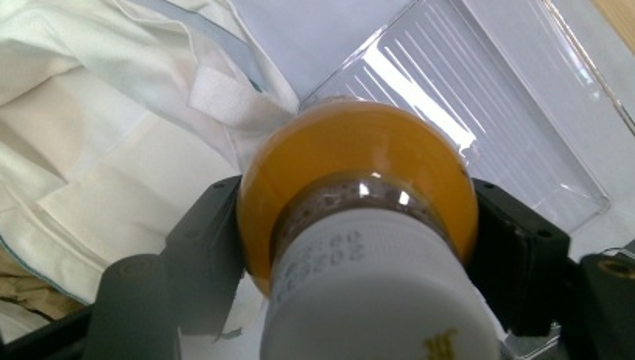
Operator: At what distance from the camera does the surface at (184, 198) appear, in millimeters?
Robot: Approximately 310 mm.
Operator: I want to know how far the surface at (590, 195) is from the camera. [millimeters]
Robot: Approximately 304 mm.
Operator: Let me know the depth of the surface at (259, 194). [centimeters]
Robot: Approximately 7.9 cm.
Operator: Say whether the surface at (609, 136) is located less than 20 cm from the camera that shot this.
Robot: No.
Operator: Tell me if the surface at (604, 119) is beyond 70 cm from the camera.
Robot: No.
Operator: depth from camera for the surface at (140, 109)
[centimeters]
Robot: Approximately 29.2 cm.
